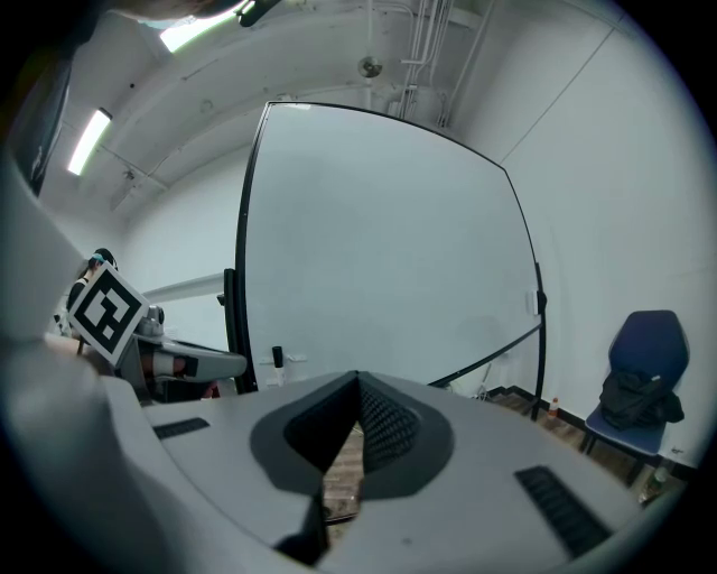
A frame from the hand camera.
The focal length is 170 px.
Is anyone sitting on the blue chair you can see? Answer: No, nobody is.
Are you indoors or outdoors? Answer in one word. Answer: Indoors
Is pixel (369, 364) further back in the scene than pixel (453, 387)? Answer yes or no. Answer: No.
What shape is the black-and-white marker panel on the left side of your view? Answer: The marker panel is square.
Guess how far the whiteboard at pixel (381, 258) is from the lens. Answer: 14.3 inches.
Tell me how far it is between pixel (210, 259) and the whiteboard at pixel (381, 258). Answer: 79.2 inches.
